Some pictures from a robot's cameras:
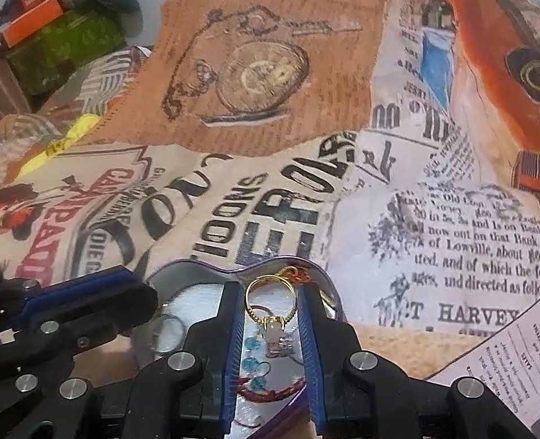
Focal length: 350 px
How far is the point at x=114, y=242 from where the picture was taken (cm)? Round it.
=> 25cm
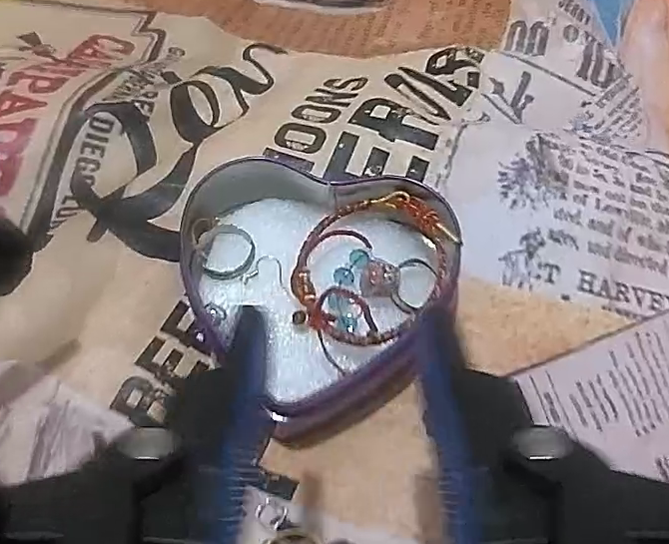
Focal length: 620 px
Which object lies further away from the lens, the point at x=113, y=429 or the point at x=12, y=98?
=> the point at x=12, y=98
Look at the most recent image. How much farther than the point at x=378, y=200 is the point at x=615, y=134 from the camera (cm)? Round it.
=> 13cm
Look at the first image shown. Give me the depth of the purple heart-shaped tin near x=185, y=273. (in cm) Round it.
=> 18cm
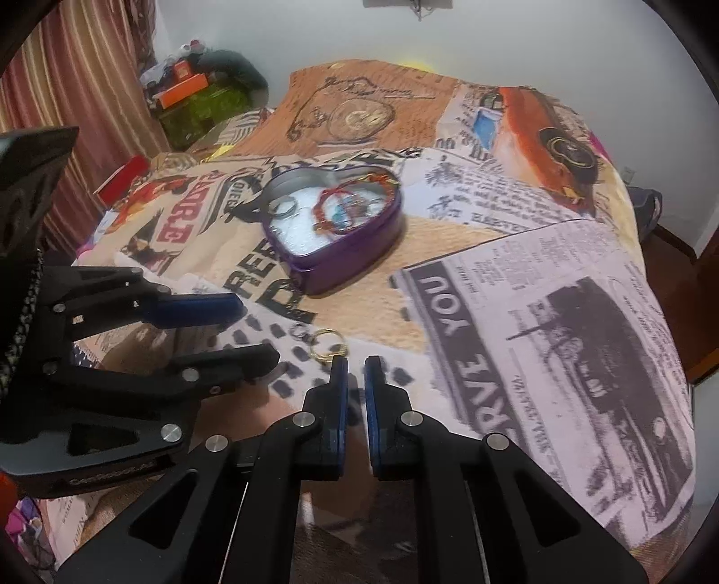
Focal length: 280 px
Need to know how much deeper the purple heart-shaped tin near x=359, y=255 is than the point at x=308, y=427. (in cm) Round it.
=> 9cm
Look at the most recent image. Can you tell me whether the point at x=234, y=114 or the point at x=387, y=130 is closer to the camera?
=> the point at x=387, y=130
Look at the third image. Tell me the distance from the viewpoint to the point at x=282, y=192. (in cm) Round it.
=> 20cm
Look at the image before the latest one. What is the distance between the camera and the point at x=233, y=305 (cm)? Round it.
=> 21cm
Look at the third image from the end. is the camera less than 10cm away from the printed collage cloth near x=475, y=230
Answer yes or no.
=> no
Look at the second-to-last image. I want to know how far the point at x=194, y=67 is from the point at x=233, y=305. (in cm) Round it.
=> 25cm
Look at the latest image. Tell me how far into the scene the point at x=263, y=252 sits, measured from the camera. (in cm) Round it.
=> 19cm
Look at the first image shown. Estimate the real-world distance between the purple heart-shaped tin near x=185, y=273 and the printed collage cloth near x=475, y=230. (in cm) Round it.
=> 16cm
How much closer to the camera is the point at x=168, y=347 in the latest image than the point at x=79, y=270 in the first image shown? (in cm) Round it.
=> 10cm
